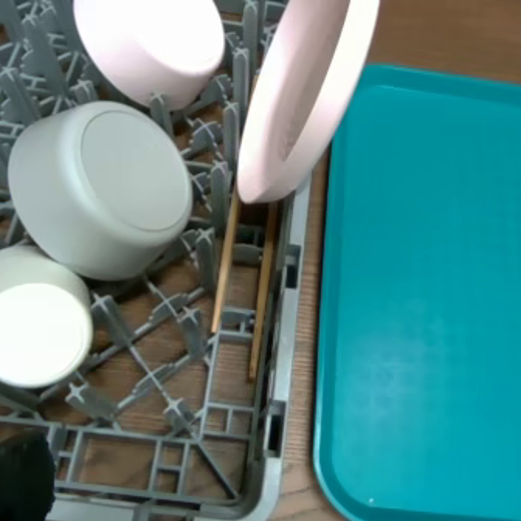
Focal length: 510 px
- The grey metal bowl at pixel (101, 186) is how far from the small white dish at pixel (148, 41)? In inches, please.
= 5
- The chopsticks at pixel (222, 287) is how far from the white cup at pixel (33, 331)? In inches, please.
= 6
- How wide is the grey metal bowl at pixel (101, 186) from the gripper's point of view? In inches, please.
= 4
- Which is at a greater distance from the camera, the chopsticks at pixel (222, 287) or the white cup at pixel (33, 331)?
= chopsticks
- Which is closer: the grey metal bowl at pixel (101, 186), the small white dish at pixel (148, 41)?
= grey metal bowl
